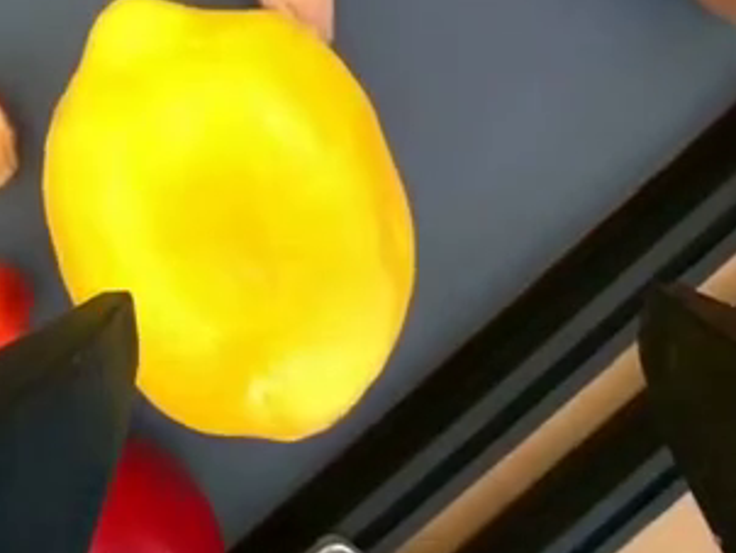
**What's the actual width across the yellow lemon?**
0.066 metres

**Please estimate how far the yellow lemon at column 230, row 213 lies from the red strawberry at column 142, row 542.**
0.070 metres

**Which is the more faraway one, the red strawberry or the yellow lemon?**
The red strawberry

